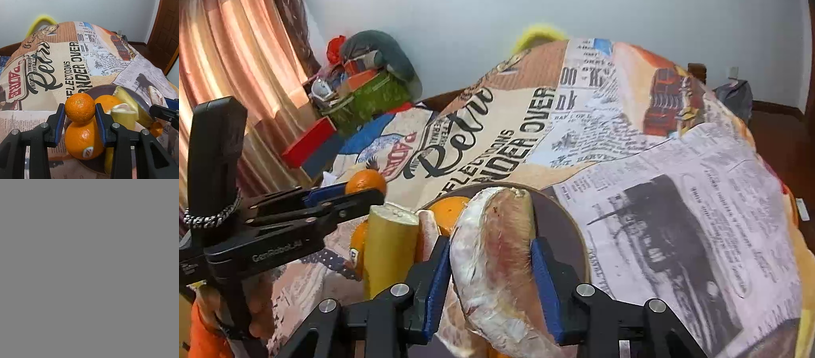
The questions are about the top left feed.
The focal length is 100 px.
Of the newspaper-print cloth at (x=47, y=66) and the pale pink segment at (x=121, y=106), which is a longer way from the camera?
the newspaper-print cloth
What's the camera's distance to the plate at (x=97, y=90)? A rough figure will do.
~9 inches
